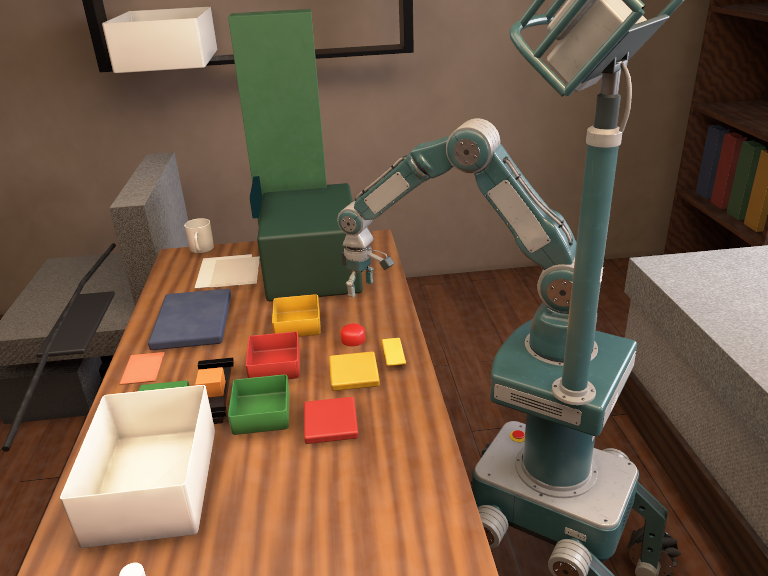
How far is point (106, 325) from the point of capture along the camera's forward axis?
8.166 feet

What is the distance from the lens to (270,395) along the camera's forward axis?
1.591 m

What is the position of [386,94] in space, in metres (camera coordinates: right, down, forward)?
(0.012, -0.936, 3.153)

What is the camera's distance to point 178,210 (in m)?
2.811

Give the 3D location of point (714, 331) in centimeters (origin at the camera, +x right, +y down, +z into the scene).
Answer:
(96.6, 12.7, 190.5)

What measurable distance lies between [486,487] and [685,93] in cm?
256.4

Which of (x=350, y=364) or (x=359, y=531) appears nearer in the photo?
(x=359, y=531)

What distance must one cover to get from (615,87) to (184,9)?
2335 mm

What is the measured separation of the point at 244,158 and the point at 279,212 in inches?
50.39

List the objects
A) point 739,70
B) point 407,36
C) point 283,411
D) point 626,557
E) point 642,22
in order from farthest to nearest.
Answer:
point 739,70 > point 407,36 > point 626,557 > point 283,411 > point 642,22

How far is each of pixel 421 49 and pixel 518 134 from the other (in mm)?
663

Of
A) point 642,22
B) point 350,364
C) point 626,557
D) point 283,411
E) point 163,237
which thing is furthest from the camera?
point 163,237

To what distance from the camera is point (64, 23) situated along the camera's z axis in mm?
2849

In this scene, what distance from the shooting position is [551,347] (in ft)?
4.787

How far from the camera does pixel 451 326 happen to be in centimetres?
318.1

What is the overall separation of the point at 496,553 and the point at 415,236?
73.88 inches

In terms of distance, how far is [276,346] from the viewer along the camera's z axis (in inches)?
69.32

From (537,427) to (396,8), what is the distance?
215.8 centimetres

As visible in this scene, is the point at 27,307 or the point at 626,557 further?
the point at 27,307

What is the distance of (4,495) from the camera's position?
91.44 inches

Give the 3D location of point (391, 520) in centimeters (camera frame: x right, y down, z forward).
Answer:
(1.4, 44.4, 124.4)

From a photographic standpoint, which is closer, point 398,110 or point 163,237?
point 163,237

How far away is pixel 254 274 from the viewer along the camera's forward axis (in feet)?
7.089
